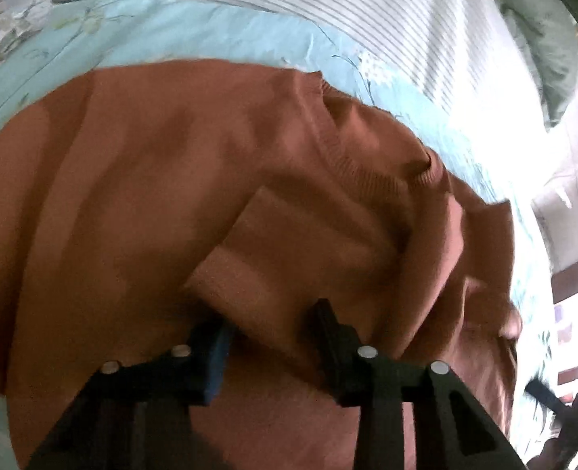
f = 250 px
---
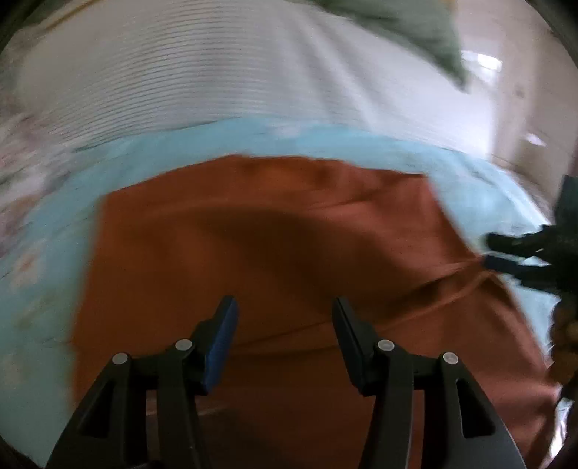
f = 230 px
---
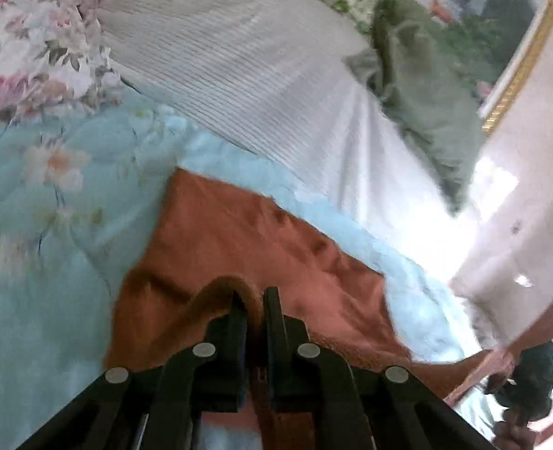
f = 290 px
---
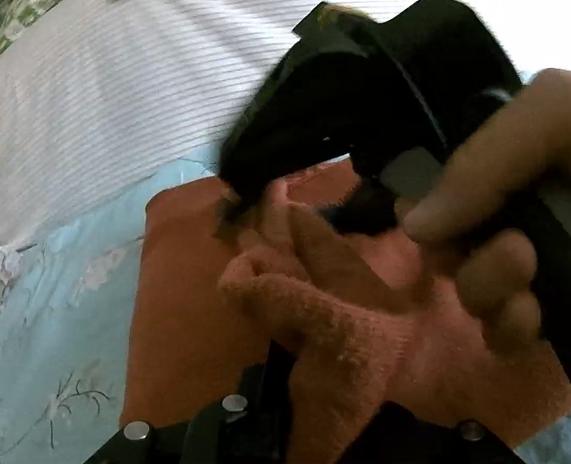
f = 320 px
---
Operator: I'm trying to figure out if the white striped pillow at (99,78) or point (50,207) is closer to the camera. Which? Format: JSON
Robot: {"estimate": "white striped pillow at (99,78)"}
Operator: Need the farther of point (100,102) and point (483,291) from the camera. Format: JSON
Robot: {"estimate": "point (100,102)"}
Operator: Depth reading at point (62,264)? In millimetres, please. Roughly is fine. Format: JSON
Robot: {"estimate_mm": 365}
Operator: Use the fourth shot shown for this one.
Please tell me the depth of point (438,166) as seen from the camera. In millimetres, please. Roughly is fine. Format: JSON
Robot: {"estimate_mm": 99}
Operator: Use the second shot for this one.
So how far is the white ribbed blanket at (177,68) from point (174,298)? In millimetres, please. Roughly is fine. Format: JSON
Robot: {"estimate_mm": 372}
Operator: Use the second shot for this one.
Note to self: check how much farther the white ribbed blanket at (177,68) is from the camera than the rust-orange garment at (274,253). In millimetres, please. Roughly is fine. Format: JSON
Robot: {"estimate_mm": 86}
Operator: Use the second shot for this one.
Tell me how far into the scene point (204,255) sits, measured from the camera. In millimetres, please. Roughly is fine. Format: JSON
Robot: {"estimate_mm": 188}
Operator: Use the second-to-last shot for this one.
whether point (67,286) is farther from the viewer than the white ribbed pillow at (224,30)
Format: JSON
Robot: {"estimate": false}
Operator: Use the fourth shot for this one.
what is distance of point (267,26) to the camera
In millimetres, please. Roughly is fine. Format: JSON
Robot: {"estimate_mm": 384}
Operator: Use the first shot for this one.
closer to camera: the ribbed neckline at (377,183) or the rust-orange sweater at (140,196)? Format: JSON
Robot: {"estimate": "rust-orange sweater"}
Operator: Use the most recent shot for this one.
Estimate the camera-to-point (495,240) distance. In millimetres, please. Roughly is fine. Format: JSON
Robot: {"estimate_mm": 74}
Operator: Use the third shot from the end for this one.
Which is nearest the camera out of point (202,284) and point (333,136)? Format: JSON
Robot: {"estimate": "point (202,284)"}
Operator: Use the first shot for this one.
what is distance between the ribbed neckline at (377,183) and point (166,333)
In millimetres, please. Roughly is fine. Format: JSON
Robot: {"estimate_mm": 175}
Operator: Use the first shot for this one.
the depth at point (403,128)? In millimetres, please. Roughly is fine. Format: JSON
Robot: {"estimate_mm": 196}
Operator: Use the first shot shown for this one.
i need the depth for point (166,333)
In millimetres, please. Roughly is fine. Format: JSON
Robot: {"estimate_mm": 98}
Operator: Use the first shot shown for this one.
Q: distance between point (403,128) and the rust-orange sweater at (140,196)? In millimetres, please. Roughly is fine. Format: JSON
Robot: {"estimate_mm": 213}
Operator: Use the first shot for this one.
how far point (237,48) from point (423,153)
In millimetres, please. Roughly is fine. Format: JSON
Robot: {"estimate_mm": 194}
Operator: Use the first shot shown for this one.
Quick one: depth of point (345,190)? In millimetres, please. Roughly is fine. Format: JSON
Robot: {"estimate_mm": 169}
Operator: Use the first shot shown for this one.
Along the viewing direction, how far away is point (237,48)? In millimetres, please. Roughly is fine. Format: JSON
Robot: {"estimate_mm": 171}
